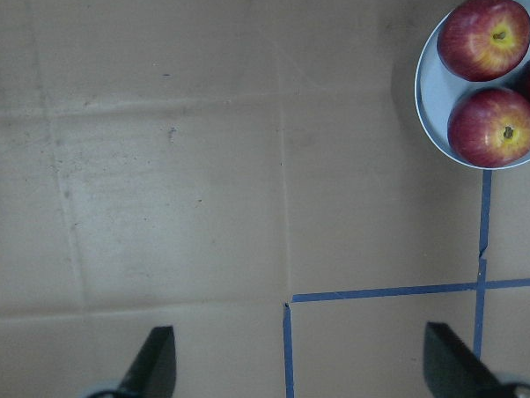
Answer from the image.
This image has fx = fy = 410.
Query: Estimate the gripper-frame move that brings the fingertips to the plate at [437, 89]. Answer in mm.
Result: right by 171 / up by 137 / forward by 291
